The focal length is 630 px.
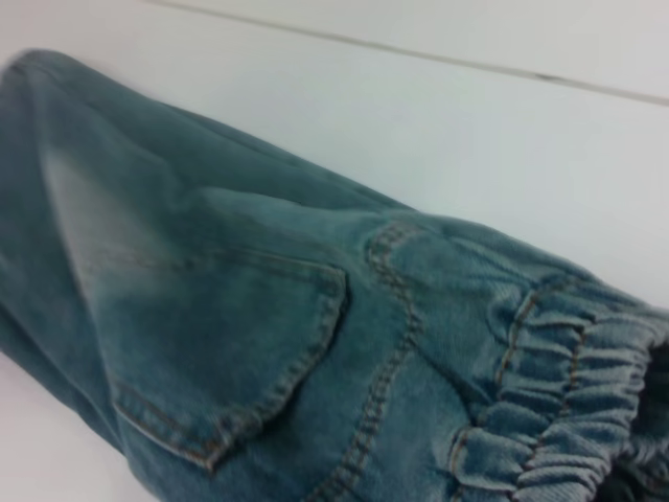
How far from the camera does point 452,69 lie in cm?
37.3

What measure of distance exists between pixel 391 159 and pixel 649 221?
13.3 centimetres

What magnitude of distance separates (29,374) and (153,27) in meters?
0.28

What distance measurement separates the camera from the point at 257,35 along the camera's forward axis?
44.2cm

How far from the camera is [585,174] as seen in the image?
31.2 centimetres

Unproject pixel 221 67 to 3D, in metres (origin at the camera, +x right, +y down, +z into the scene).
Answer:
(-0.082, -0.126, 0.435)

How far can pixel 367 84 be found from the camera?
1.269 feet

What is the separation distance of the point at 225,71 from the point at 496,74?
18.2 centimetres

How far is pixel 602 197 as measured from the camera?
0.995 feet

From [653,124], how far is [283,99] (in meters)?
0.21

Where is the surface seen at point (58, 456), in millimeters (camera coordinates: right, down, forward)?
(-138, 100, 312)

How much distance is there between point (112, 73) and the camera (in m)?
0.47

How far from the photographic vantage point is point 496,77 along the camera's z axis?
360 millimetres

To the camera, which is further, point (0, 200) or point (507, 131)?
point (0, 200)

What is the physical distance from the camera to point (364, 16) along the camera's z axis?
0.42 meters

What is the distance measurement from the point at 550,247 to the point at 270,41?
24.5cm

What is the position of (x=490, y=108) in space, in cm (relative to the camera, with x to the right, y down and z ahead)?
(8.2, -7.9, 35.0)

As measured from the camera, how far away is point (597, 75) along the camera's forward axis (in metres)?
0.34

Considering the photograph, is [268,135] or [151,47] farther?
[151,47]

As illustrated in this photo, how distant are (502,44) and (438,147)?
0.08 metres

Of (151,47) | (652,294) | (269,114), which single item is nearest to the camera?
(652,294)

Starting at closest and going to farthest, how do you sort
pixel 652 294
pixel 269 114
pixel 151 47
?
pixel 652 294, pixel 269 114, pixel 151 47

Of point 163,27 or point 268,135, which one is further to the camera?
point 163,27
